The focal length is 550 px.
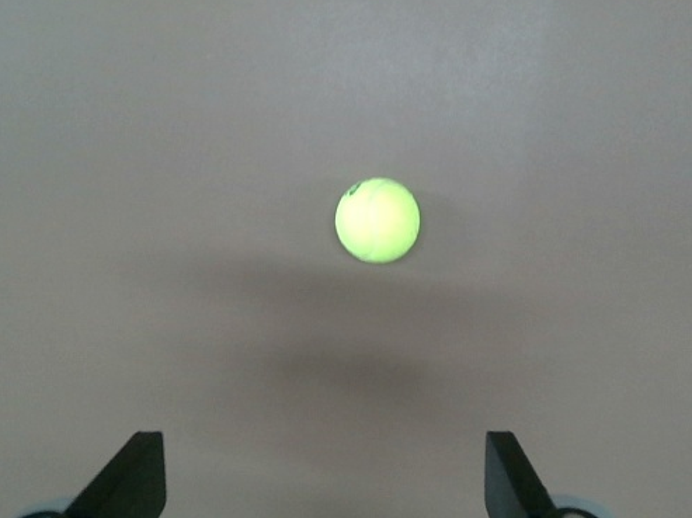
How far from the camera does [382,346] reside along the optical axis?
473 mm

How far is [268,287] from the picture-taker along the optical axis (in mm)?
471

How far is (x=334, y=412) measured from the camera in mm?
488

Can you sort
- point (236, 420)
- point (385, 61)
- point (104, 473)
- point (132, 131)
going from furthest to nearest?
point (236, 420)
point (132, 131)
point (385, 61)
point (104, 473)

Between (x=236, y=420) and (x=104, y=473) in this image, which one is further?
(x=236, y=420)

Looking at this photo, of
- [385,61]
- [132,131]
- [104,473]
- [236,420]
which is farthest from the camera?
[236,420]

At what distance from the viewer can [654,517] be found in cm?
48.2

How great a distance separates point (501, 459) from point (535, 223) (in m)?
0.341

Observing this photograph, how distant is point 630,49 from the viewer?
1.344 feet

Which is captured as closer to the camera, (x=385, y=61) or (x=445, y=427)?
(x=385, y=61)

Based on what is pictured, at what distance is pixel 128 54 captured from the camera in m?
0.443

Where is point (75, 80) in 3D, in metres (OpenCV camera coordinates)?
(-0.226, -0.149, 0.451)

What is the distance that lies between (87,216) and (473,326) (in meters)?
0.345

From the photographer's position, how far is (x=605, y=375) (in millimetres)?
462

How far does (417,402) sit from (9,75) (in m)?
0.445

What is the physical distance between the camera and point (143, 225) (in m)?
0.470

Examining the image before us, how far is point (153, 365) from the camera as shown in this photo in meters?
0.494

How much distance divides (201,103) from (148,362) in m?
0.233

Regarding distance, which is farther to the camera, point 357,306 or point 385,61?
point 357,306

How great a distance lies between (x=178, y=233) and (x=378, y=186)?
18.2cm

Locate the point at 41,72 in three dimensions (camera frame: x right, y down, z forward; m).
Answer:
(-0.254, -0.156, 0.452)

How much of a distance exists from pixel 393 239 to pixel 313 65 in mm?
156

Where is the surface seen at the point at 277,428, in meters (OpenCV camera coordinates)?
(-0.061, 0.152, 0.496)
